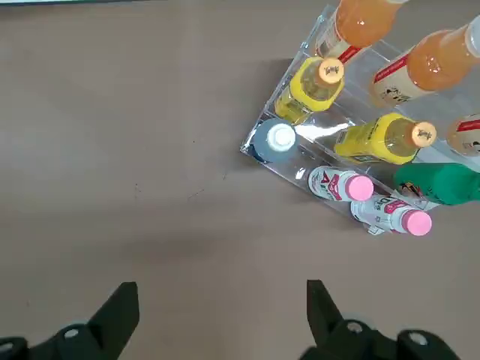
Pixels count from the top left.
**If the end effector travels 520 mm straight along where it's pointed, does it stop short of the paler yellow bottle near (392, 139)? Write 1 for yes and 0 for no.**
0

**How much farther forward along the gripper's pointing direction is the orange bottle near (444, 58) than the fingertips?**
15.8 cm ahead.

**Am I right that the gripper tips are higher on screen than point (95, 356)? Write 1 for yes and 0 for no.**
1.

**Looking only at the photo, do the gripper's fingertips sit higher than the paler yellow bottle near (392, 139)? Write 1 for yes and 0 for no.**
0.

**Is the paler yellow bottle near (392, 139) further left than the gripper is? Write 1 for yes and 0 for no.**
0

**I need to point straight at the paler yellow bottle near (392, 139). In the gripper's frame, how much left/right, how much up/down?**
It's 19.5 cm to the right and 8.3 cm up in the gripper's frame.

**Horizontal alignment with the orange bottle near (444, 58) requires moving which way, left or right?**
Should be right.

